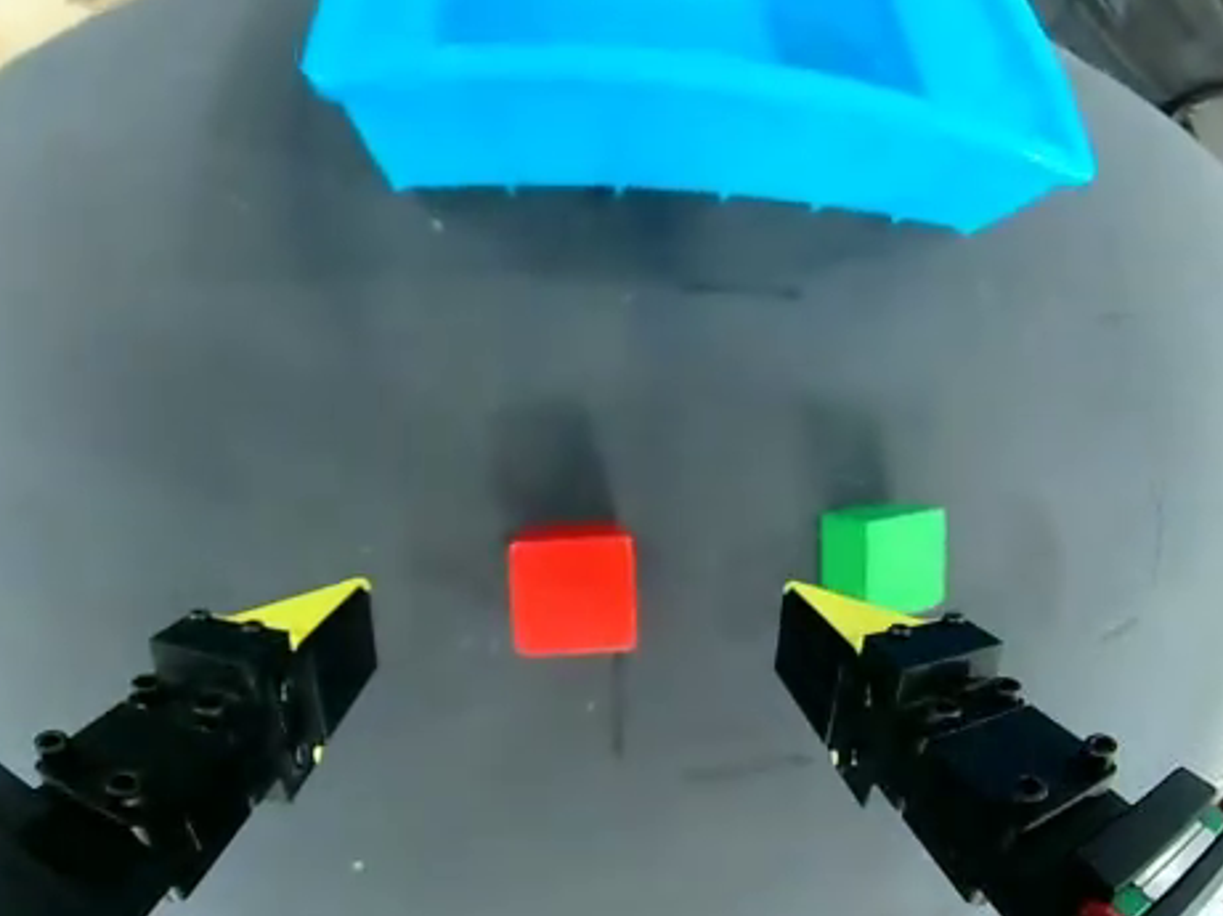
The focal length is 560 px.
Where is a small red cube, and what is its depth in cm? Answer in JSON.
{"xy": [571, 572], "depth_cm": 13.0}
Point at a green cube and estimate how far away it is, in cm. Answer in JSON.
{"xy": [884, 550], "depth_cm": 13.5}
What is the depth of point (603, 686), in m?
0.154
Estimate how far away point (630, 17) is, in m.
0.182
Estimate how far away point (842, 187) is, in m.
0.158
